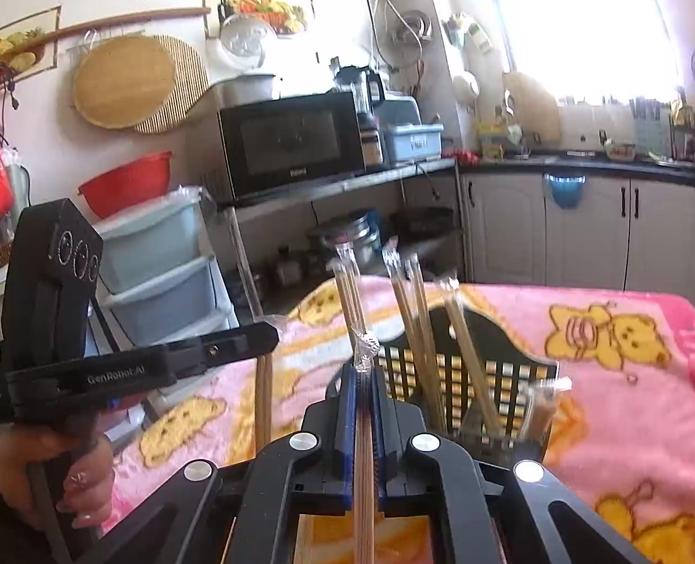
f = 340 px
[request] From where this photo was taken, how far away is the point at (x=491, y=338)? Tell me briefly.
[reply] I'd estimate 24.1 cm.
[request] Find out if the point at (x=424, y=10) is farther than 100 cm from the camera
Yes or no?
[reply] Yes
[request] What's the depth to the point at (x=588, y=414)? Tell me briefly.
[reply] Approximately 27.6 cm.
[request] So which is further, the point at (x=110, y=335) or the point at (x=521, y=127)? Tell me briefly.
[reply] The point at (x=521, y=127) is more distant.
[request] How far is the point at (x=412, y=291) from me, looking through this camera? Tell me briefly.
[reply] The depth is 25.2 cm.
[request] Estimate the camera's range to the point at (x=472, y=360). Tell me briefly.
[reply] The point at (x=472, y=360) sits about 23.3 cm away.
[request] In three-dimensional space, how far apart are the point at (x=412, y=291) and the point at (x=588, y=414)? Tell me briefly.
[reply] About 25.4 cm, straight-line.
